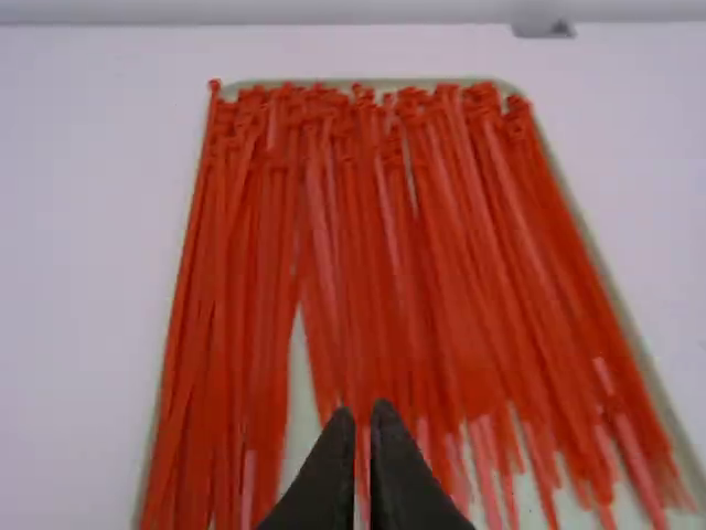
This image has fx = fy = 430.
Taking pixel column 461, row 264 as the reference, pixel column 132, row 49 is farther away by 5.2 inches.
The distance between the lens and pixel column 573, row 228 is 11.3 inches.
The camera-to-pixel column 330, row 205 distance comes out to 11.4 inches.
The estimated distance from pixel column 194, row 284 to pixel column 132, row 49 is 11.3 inches.
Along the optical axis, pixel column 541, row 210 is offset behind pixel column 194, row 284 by 1.7 inches.
